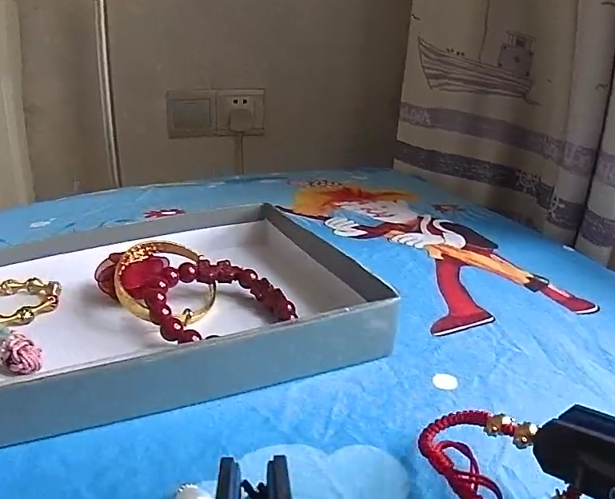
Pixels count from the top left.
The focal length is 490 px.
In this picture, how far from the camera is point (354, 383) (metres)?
Its depth is about 0.218 metres.
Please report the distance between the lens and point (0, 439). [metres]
Point (0, 439) sits about 0.158 metres away.
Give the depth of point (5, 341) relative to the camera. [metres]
About 0.204 metres.
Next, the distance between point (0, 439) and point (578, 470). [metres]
About 0.207 metres, straight-line.
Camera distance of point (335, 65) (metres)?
Its depth is about 0.885 metres.
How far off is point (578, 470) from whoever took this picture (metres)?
I'd say 0.116 metres.
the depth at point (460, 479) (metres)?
Its depth is about 0.152 metres.
